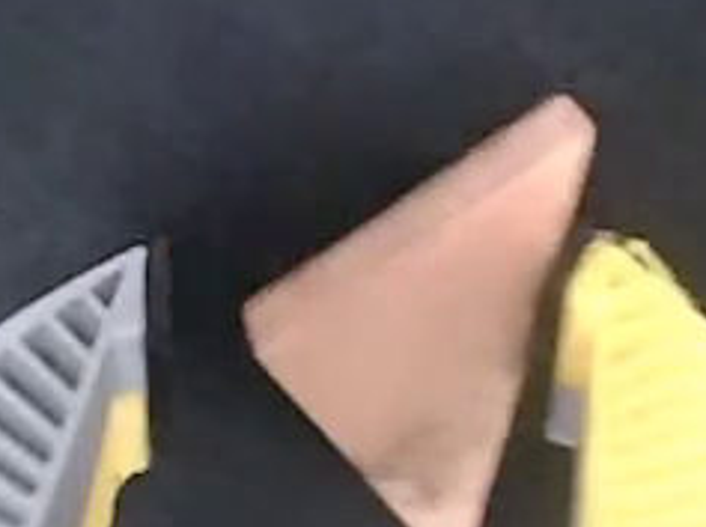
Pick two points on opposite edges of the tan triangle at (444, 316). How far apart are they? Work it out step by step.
Actual span ≈ 2.3 cm
Opposite edges: (297, 272), (528, 342)
Span in the image = sqrt((528 - 297)^2 + (342 - 272)^2) = 241 px
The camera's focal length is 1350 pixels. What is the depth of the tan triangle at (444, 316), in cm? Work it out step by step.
Depth = focal length * actual span / span in the image = 1350 * 2.3 / 241 = 12.9 cm
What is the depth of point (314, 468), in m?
0.129
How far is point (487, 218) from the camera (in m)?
0.117
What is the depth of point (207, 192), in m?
0.118
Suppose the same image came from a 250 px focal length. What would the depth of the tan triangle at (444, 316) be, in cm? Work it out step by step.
Depth = focal length * actual span / span in the image = 250 * 2.3 / 241 = 2.4 cm
